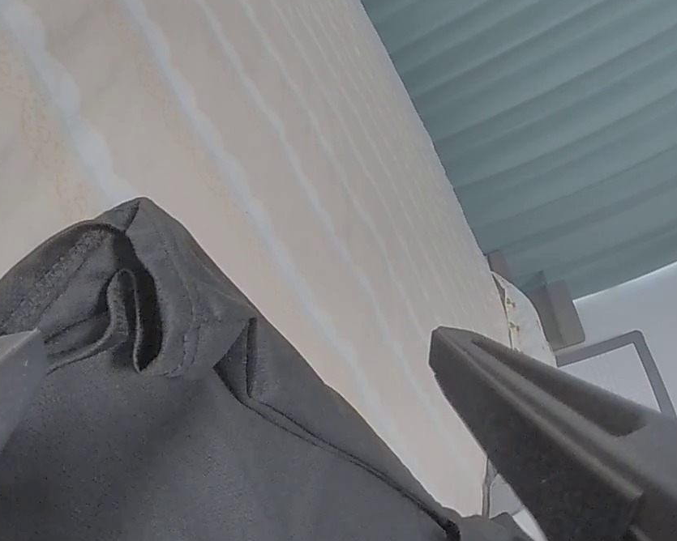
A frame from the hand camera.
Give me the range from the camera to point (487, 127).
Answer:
1.44 m
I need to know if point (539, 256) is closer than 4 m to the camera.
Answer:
yes
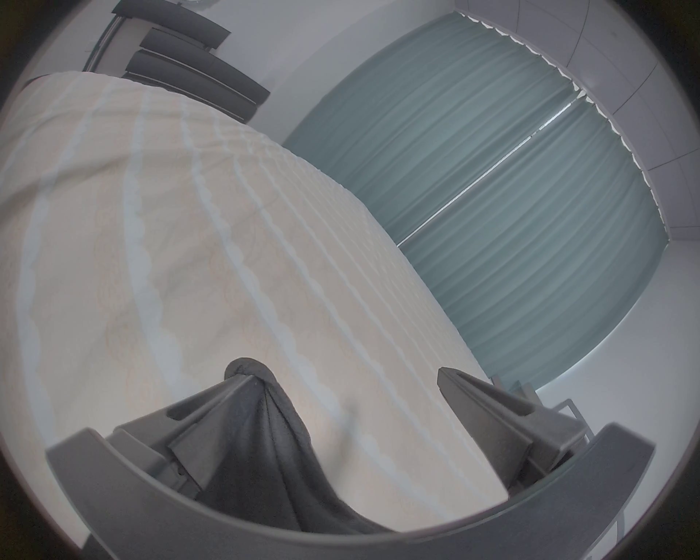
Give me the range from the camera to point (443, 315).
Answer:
0.81 m
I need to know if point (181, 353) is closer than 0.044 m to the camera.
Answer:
no
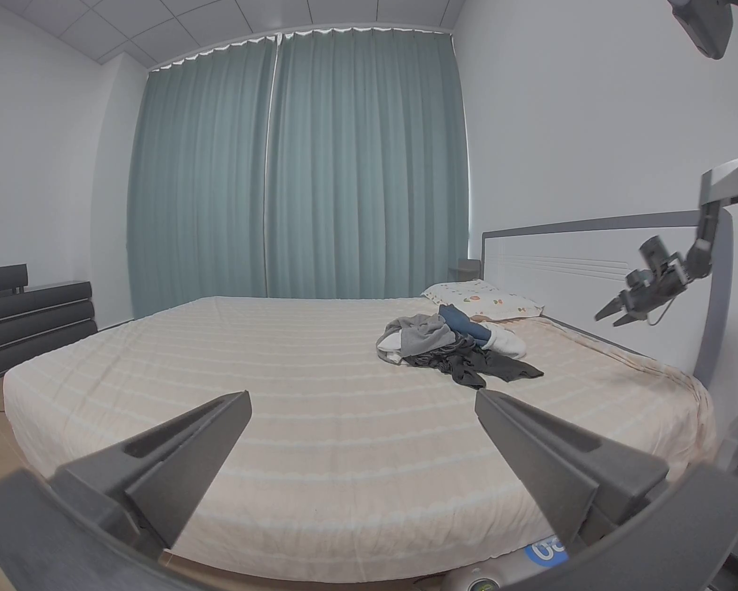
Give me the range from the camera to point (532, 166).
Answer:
1.01 m
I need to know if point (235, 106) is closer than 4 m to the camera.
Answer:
yes
